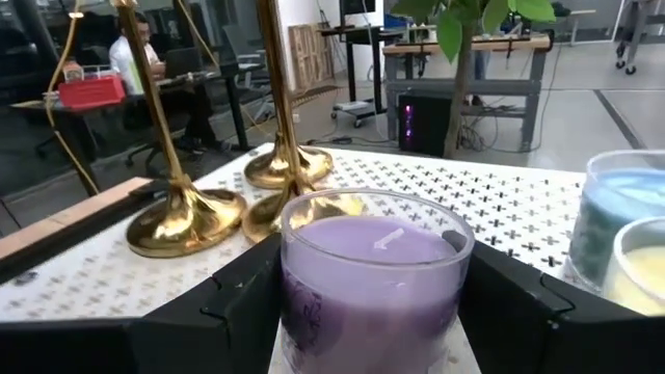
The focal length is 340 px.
If y coordinates were measured upward from the bottom edge of the photo, which of the blue candle jar near 624,187 or the yellow candle near 645,259 would have the smaller y?
Answer: the yellow candle
If the blue candle jar near 624,187 were nudged toward the picture's centre line, which way would it travel, left or right?
Answer: left
A caption banner slides in from one edge of the photo. From which edge, bottom or top, must it come to cover the blue candle jar near 624,187 before the yellow candle near 645,259?
Answer: top
If the image were rotated by two quarter turns, would the yellow candle near 645,259 sit on the left or right?
Answer: left
